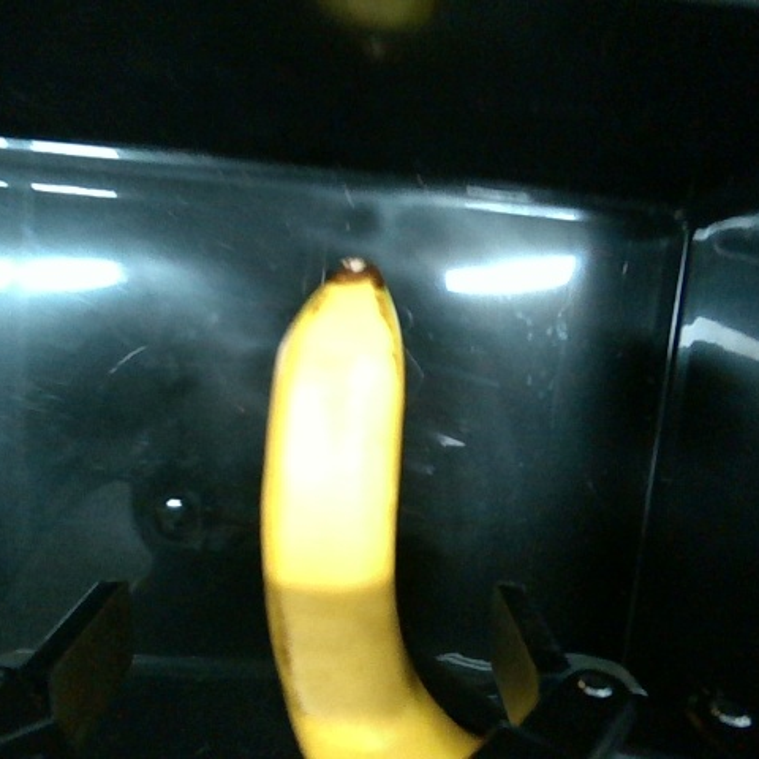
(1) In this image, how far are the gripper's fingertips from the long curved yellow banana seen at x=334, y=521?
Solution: 0.032 m from the fingertips.
